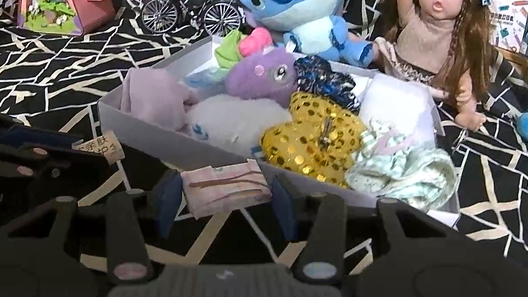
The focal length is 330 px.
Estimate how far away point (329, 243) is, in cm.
6.6
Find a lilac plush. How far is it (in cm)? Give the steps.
Pixel: (262, 75)
Edges: (232, 67), (295, 80)
Span in pixels = sqrt((295 - 232)^2 + (80 - 67)^2) = 64 px
Actual span ≈ 6.2 cm
Distance from the camera = focal length * actual span / span in pixels = 330 * 6.2 / 64 = 32.0 cm
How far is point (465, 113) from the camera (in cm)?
33.9
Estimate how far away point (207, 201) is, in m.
0.144
